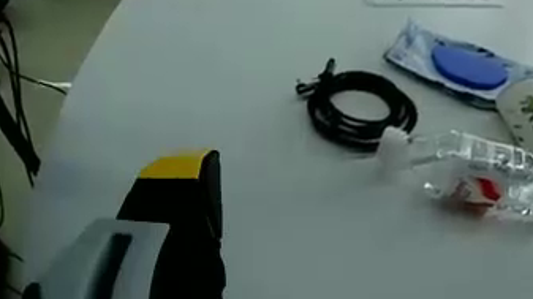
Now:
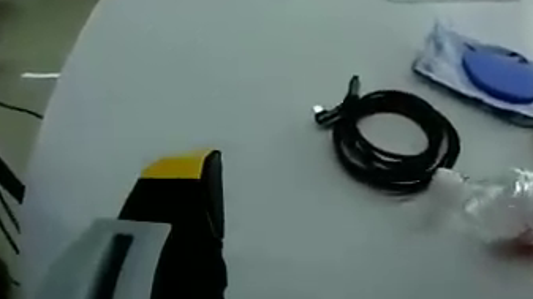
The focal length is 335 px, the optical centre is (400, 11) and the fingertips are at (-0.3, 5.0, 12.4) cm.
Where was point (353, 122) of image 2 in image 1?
[327, 96]
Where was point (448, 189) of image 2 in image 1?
[395, 145]
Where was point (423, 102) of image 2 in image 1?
[388, 82]
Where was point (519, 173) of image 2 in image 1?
[456, 134]
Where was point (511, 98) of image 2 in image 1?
[473, 85]
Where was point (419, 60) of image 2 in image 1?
[390, 51]
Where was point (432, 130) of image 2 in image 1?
[395, 104]
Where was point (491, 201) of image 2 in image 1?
[433, 158]
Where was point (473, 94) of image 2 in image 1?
[436, 79]
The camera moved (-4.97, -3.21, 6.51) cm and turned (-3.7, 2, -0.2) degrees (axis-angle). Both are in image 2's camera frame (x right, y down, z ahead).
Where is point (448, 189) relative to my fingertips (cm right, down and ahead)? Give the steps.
Match in image 1: (395, 145)
Lens distortion: too large to triangulate
Depth by eye: about 21.8 cm
Right of the camera: about 3.5 cm
Down from the camera: about 13.0 cm
Offset = (right, down, depth) - fingertips = (3.5, 13.0, 21.8) - (-0.3, 5.0, 12.4) = (3.8, 8.0, 9.4) cm
Between the fingers? no
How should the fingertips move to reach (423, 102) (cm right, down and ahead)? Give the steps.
Match in image 1: (388, 82)
Lens distortion: small
Without the rotation = (388, 82) rotated by (3.7, -2, 0.2) degrees = (376, 60)
Parallax in x = 376 - 423 = -47 px
Pixels from centre = 376 - 400 = -24 px
Depth = (focal length * move right - pixels from centre * move ahead) / parallax = (335 * (-4.97) - (-24) * 6.51) / (-47) = (-1664.95 - (-156.24)) / (-47) = -1508.71 / (-47) = 32.1 cm
Right of the camera: about 2.2 cm
Down from the camera: about 9.0 cm
Offset = (right, down, depth) - fingertips = (2.2, 9.0, 32.1) - (-0.3, 5.0, 12.4) = (2.5, 4.0, 19.7) cm
Between the fingers? no
